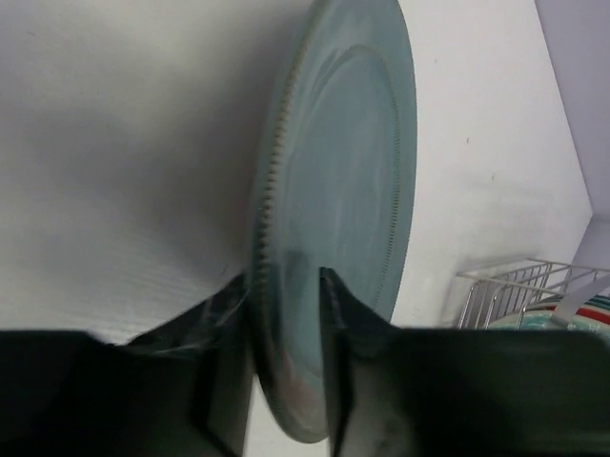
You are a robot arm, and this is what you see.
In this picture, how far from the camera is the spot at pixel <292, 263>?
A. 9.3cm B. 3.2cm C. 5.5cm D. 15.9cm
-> D
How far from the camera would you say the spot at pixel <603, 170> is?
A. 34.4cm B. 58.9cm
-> B
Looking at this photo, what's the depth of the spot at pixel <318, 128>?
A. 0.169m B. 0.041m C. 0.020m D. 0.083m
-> A
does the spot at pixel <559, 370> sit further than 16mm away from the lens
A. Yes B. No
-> A
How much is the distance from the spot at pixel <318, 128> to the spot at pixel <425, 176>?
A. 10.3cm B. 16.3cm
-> B
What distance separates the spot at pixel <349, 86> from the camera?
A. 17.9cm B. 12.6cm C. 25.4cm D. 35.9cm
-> A
